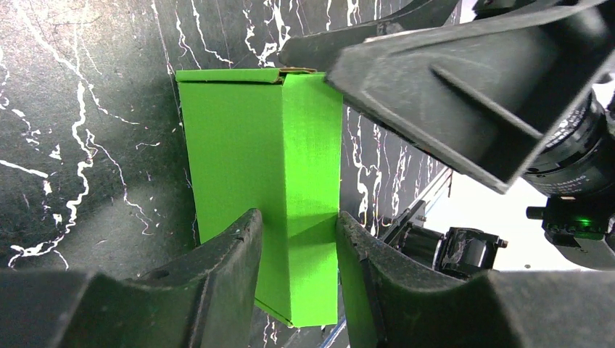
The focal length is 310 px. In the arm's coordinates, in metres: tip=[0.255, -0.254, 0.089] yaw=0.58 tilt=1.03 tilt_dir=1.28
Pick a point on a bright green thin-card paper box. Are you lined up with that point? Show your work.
Bright green thin-card paper box: at (261, 112)
Going straight down, the gripper lands at: (296, 214)
Offset right in the image ≈ -0.016 m
Offset up in the image ≈ 0.049 m
Image right, in the arm's axes = (cos(yaw), sin(yaw)) = (cos(0.58), sin(0.58)) = (0.836, 0.548)
Image up, in the arm's axes = (-sin(yaw), cos(yaw)) = (-0.548, 0.836)
Move = offset right * image right + offset up * image up = -0.016 * (0.836, 0.548) + 0.049 * (-0.548, 0.836) = (-0.040, 0.032) m
Goal = tip + move = (0.255, -0.254) + (-0.040, 0.032) = (0.215, -0.222) m
Distance to move = sqrt((-0.040)^2 + 0.032^2) = 0.051 m
Lined up (within 0.02 m)? 0.051 >= 0.02, so no
